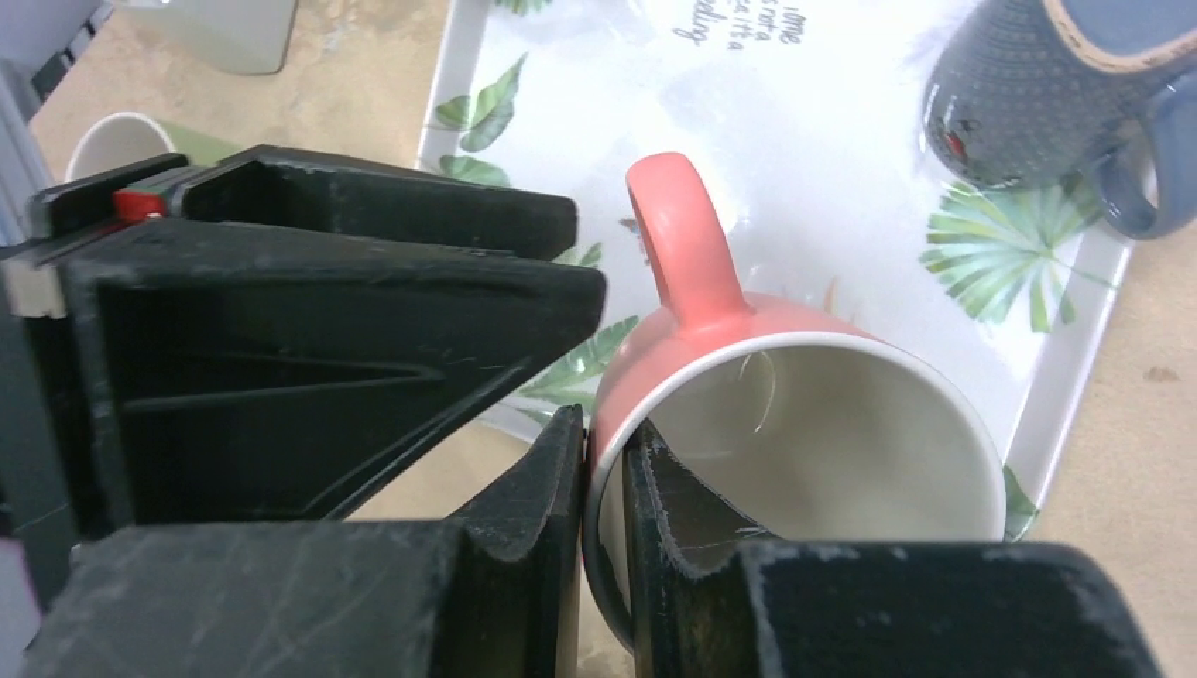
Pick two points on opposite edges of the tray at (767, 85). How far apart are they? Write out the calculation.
Physical size ≈ 30.8 cm
Edge pixels: (419, 152), (1116, 295)
Size in pixels = √((1116 − 419)² + (295 − 152)²) = 712 px
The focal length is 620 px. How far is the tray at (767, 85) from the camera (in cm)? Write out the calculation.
Distance from the camera = focal length × physical size / size in pixels = 620 × 30.8 / 712 = 26.8 cm
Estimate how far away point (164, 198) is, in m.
0.12
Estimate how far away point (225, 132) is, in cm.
39.0
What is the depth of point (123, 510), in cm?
9.8
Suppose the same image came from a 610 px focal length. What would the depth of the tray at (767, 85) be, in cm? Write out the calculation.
Distance from the camera = focal length × physical size / size in pixels = 610 × 30.8 / 712 = 26.4 cm
